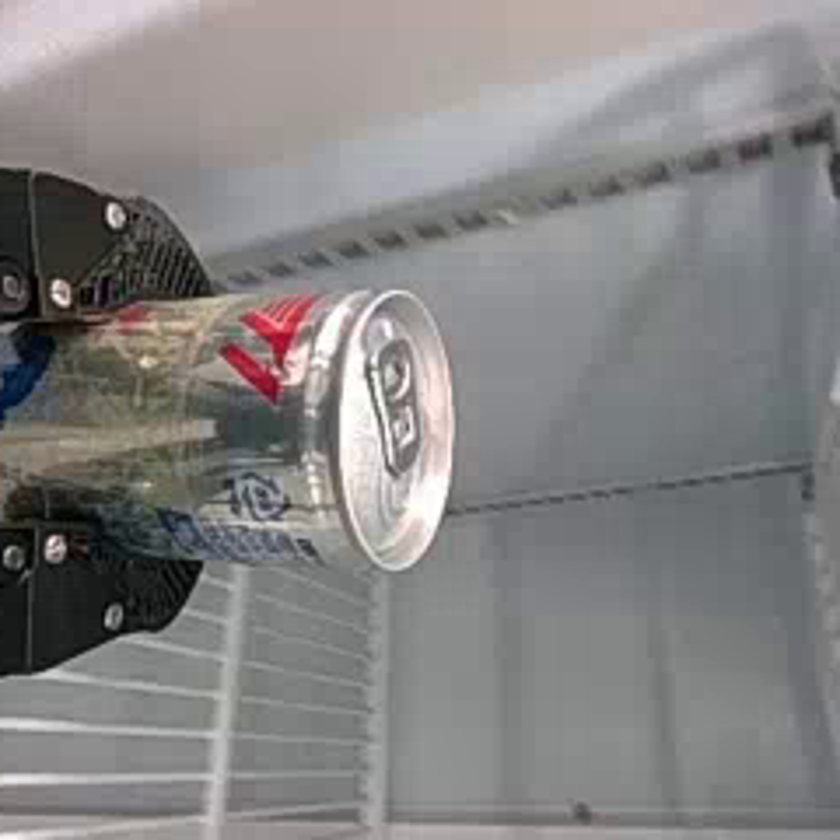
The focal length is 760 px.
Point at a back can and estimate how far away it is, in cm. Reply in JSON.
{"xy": [222, 425], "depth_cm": 13.2}
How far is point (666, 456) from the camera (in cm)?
42.7
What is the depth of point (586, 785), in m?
0.453
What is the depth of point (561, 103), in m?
0.202
